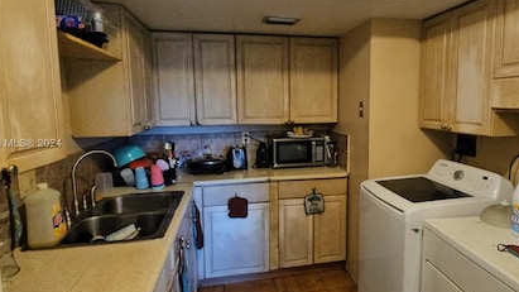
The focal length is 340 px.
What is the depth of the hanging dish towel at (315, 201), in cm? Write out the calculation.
Endpoints: (315, 187), (315, 214)
True size: about 22.1 cm
Size in pixels = 214 - 187 = 27 px
Distance = focal length * true size / size in pixels = 340 * 22.1 / 27 = 278.3 cm
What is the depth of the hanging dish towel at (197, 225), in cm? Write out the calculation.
Endpoints: (195, 201), (198, 249)
True size: about 35.4 cm
Size in pixels = sqrt((198 - 195)^2 + (249 - 201)^2) = 48 px
Distance = focal length * true size / size in pixels = 340 * 35.4 / 48 = 250.8 cm
